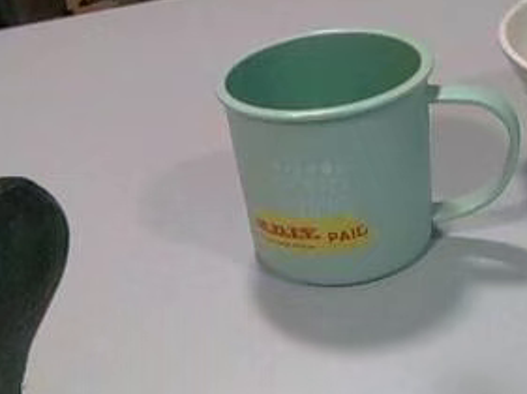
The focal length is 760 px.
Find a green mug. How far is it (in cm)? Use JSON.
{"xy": [351, 152], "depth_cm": 26.2}
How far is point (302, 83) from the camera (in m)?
0.325
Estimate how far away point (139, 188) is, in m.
0.389
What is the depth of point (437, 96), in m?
0.278
